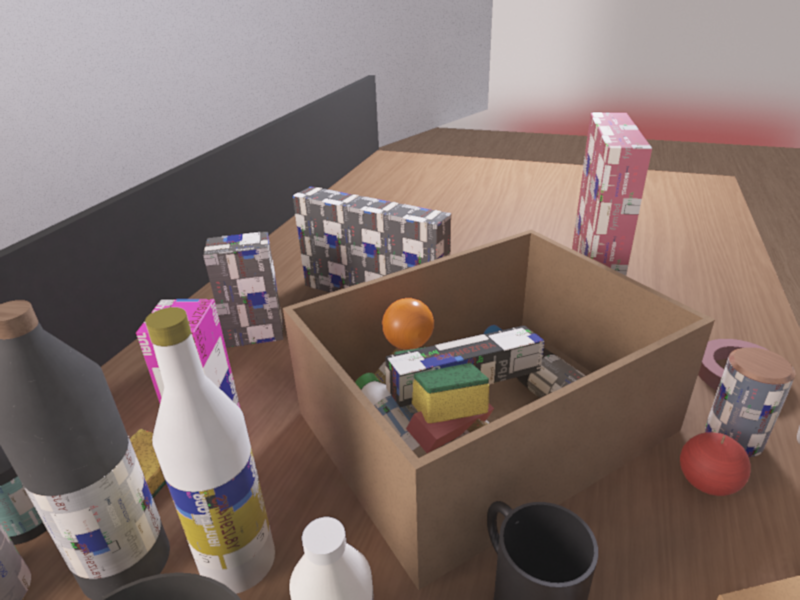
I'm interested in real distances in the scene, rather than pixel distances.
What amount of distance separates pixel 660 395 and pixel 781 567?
0.196 meters

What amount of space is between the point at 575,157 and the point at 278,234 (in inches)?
135.11

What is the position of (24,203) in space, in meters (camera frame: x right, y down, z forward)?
(-1.868, -0.480, 2.798)

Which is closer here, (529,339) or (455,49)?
(529,339)

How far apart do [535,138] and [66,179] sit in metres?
3.407

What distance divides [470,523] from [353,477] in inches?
5.93

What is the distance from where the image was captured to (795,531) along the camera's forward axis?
23.33 inches

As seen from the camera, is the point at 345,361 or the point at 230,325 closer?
the point at 345,361

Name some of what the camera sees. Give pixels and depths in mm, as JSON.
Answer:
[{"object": "sponge", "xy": [450, 392], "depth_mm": 563}, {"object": "mug", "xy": [541, 552], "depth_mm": 539}]

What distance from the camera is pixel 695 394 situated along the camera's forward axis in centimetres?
77.8

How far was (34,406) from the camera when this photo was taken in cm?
43.1

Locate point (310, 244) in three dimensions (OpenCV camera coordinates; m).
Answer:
(-0.161, -0.100, 1.014)

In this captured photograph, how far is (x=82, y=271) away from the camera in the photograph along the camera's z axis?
818 millimetres

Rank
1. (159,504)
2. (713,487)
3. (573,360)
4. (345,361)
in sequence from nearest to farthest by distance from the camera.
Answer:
(713,487)
(159,504)
(345,361)
(573,360)

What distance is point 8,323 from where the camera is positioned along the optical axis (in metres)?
0.417

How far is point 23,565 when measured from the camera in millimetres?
561

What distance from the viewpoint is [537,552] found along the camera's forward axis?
1.773 ft

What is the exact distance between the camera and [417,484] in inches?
18.64
